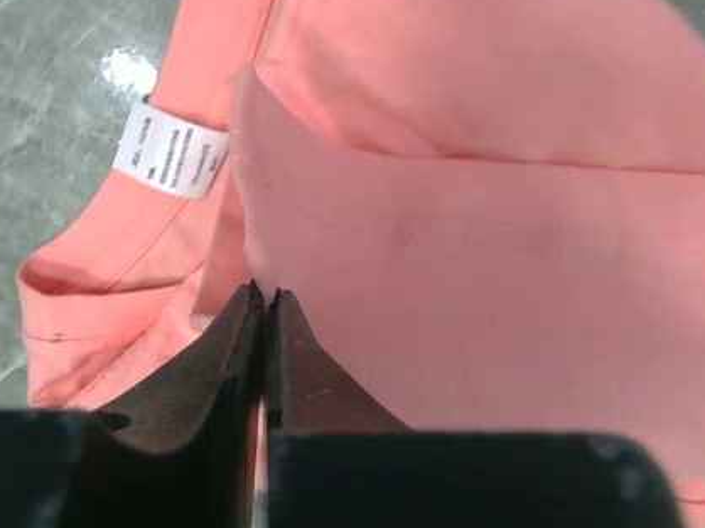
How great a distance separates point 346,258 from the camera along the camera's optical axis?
0.188 metres

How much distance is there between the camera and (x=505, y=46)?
0.188 meters

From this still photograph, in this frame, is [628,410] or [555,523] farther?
[628,410]

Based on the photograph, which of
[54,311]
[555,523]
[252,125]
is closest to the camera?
[555,523]

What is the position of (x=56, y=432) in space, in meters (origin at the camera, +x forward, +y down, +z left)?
(0.033, 0.009, 0.015)

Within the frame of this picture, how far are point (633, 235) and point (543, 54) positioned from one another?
6.0 cm

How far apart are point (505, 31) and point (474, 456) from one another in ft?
0.571

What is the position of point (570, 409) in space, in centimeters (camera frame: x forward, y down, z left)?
(20.2, 4.2, -6.4)

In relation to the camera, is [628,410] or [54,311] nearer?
[628,410]

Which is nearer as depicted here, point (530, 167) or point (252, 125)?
point (252, 125)

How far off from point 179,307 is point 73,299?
39 millimetres

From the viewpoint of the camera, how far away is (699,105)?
0.194 meters

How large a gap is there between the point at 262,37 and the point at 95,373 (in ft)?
0.452

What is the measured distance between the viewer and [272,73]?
7.55 inches

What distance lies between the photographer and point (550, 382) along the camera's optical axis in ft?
0.660

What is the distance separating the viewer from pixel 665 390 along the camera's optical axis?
8.18 inches

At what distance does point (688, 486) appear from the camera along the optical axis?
216 mm

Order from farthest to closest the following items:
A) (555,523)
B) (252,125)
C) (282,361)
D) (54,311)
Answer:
(54,311) > (252,125) > (282,361) > (555,523)

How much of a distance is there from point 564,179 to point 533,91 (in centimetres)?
2.7

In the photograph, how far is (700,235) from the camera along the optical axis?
203 mm

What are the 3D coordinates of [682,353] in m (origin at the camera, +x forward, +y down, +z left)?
(0.207, 0.026, -0.098)

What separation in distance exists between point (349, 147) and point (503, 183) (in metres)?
0.047

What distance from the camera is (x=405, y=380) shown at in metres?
0.191
